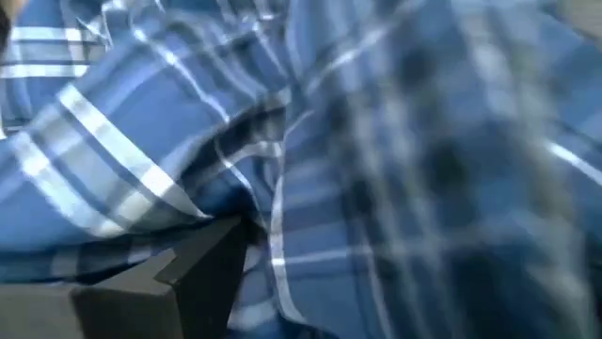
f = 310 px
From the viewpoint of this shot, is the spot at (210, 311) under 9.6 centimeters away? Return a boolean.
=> true
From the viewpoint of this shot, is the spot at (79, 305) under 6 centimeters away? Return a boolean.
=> true
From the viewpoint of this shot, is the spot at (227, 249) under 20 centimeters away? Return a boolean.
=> true
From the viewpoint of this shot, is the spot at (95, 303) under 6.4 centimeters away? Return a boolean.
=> true
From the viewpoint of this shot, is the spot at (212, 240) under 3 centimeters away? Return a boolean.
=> false
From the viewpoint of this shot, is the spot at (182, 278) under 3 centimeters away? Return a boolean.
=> false
